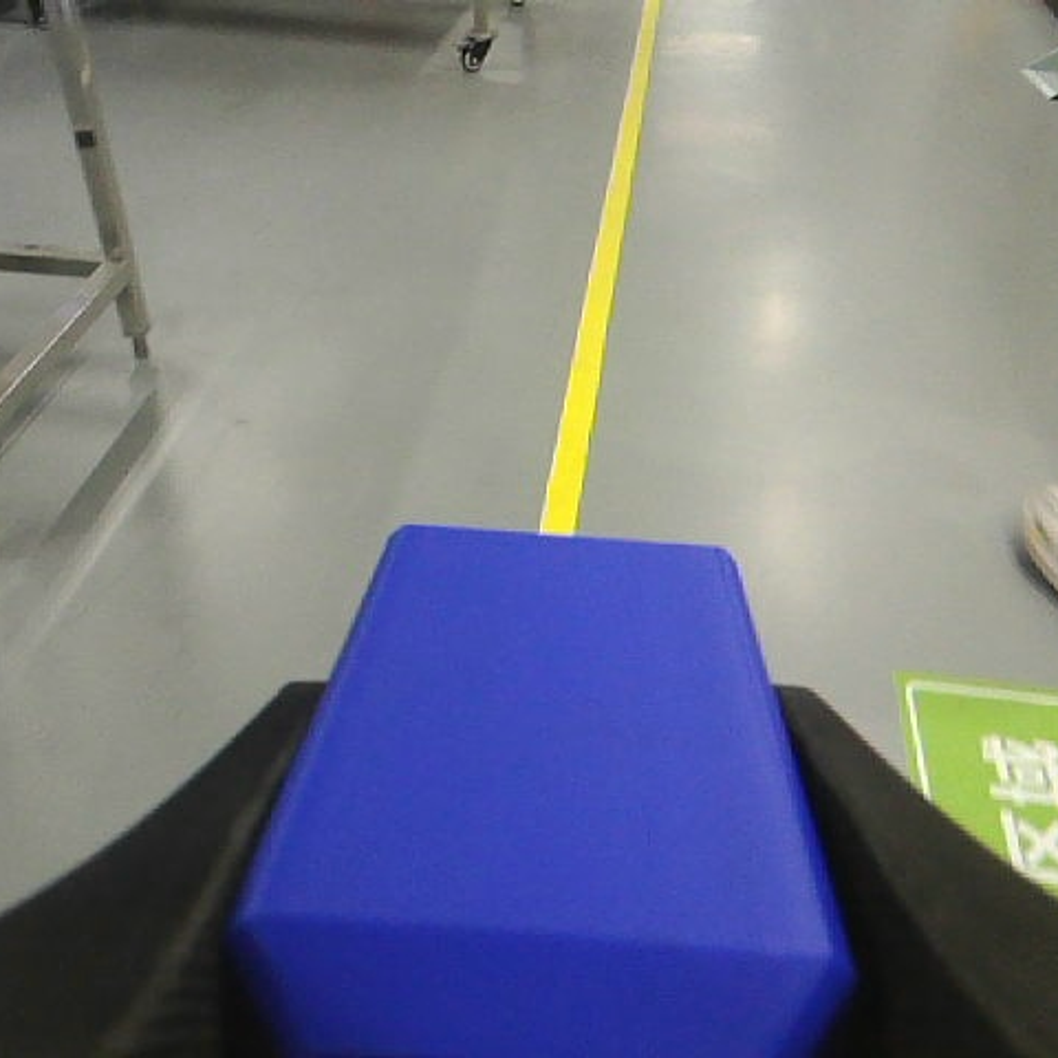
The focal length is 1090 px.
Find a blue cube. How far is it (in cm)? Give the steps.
Location: (541, 843)
Endpoints: (283, 792), (803, 792)
Size in pixels = 803 - 283 = 520 px
Physical size ~ 4.5 cm
Depth = focal length * physical size / size in pixels = 1090 * 4.5 / 520 = 9.4 cm
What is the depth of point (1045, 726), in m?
1.41
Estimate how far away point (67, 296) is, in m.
2.17
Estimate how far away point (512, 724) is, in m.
0.10
